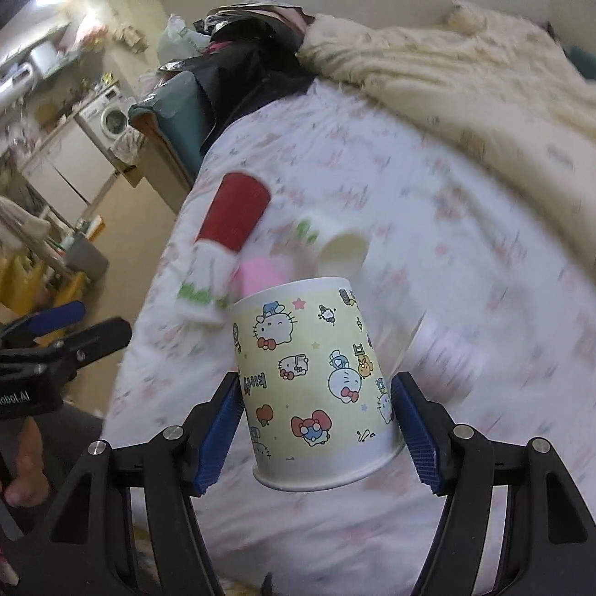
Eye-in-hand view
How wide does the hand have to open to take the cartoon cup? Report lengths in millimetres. 50mm
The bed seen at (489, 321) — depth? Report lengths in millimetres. 276mm
